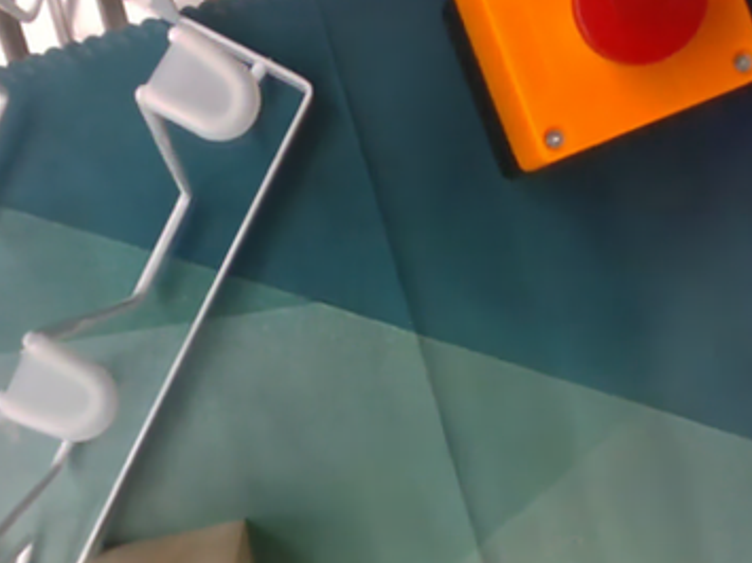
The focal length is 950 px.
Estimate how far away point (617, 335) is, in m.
0.376
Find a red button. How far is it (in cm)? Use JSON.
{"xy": [638, 1], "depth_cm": 28.4}
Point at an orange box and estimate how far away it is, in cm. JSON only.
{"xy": [573, 98], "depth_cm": 30.8}
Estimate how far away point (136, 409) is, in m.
0.376
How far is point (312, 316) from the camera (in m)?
0.376
